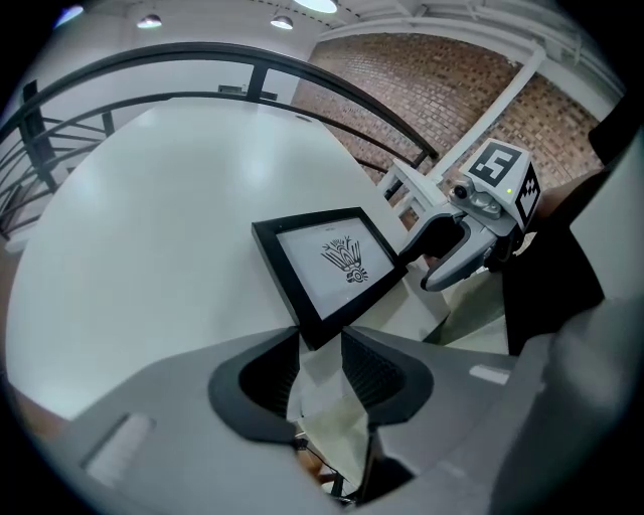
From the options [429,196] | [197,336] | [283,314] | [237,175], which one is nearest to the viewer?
[197,336]

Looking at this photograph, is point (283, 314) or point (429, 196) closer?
point (283, 314)

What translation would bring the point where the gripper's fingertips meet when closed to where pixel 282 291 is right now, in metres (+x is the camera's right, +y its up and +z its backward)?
(-0.038, 0.027, 0.000)

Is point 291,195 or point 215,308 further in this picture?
point 291,195

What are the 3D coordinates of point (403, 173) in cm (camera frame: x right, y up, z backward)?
(43.6, 44.9, -70.3)

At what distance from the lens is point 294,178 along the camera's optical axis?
0.666 ft

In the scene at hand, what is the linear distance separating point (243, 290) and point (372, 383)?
10.5 cm

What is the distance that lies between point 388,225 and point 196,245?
266 millimetres

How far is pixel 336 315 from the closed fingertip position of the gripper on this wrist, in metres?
0.020

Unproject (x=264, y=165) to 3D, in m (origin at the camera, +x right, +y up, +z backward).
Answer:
(-0.083, 0.131, -0.192)

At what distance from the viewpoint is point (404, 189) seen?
4.572 feet

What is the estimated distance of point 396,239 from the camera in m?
0.238

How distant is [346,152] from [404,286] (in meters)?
0.391

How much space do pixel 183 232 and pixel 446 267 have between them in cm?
24.4

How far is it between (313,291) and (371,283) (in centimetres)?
6.2

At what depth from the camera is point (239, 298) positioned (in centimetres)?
9.7

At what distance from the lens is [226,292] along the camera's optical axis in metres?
0.095

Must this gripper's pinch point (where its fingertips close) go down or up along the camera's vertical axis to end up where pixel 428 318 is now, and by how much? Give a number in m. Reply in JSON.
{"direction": "down", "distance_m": 0.031}

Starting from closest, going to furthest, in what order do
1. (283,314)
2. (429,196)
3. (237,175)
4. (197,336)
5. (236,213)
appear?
(197,336) < (283,314) < (236,213) < (237,175) < (429,196)

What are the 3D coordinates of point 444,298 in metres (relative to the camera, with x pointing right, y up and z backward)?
(0.217, -0.074, -0.223)

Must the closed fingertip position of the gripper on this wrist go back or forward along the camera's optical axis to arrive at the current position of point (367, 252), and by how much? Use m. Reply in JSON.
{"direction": "forward", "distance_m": 0.062}

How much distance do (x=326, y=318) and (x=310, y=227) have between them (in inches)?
3.50

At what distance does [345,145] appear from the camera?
2104 millimetres

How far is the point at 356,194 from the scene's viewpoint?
258mm

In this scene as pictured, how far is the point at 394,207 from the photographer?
4.587ft

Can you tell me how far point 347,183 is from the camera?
26.8cm

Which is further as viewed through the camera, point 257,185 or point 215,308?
point 257,185
